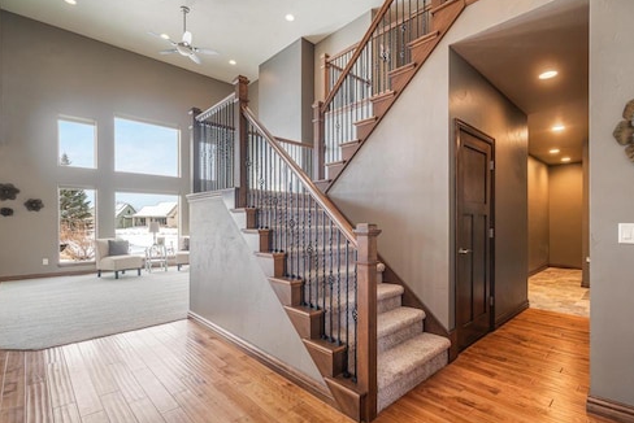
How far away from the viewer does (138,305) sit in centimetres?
496

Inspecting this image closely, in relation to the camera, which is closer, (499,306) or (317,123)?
(499,306)

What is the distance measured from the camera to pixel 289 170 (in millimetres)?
2837

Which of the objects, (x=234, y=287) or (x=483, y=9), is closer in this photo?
(x=483, y=9)

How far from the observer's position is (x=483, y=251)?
330cm

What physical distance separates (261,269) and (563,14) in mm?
3145

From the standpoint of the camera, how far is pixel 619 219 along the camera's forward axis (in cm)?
182

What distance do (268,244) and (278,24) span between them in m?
6.29

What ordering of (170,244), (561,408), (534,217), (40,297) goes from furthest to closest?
(170,244) > (534,217) > (40,297) > (561,408)

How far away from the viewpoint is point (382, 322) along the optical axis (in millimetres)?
2596

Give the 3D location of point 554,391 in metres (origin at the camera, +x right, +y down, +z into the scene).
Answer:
(1.78, 1.35, 2.13)

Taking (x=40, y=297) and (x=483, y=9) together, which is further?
(x=40, y=297)

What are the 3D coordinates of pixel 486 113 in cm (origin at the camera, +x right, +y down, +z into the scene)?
(188, -107, 335)

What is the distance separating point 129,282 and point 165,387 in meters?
5.30

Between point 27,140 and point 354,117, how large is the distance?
7.54 metres

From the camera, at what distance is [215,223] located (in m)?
3.62

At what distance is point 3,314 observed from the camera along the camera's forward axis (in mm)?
4686

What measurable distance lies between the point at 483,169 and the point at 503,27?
4.46 ft

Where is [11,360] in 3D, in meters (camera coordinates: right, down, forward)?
(-2.71, 1.35, 3.13)

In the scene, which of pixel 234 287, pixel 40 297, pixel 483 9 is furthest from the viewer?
pixel 40 297

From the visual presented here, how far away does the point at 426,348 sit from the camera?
2519mm

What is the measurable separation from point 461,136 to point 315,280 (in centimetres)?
193

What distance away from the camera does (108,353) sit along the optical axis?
320 centimetres
